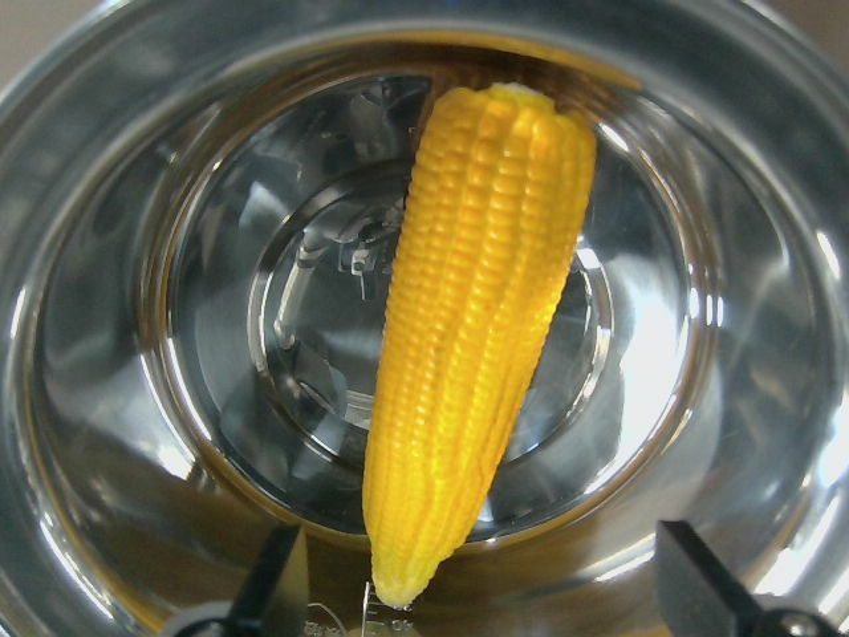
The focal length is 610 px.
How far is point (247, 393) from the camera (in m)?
0.233
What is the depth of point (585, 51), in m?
0.118
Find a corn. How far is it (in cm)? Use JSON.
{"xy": [502, 171], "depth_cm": 15.1}
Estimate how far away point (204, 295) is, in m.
0.213
